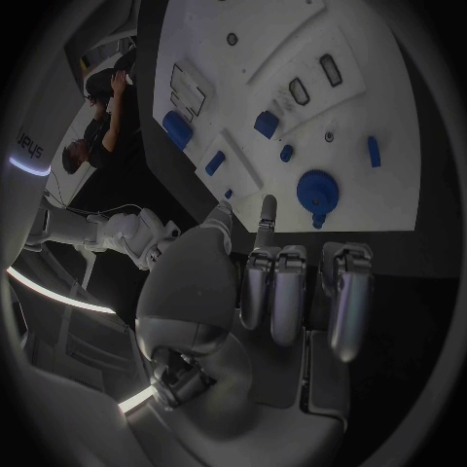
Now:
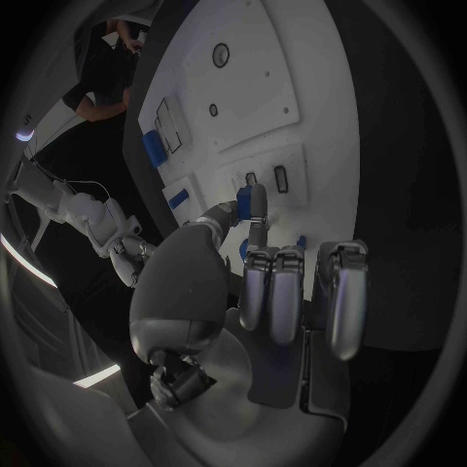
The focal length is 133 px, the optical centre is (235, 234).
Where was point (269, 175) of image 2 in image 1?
[315, 71]
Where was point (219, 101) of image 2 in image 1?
[235, 28]
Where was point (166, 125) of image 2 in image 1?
[184, 93]
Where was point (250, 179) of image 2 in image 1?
[295, 88]
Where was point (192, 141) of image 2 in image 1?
[215, 92]
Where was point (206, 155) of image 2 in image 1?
[236, 95]
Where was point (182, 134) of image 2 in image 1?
[203, 87]
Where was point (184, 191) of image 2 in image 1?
[218, 153]
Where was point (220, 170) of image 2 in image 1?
[257, 99]
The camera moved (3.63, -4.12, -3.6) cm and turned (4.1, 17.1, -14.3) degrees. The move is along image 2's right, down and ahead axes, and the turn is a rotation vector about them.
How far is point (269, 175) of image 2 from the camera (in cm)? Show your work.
Match in image 1: (315, 71)
Lens distortion: too large to triangulate
Depth by eye ≈ 13.6 cm
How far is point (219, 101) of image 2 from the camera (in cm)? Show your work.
Match in image 1: (235, 28)
Lens distortion: too large to triangulate
Depth by eye ≈ 11.9 cm
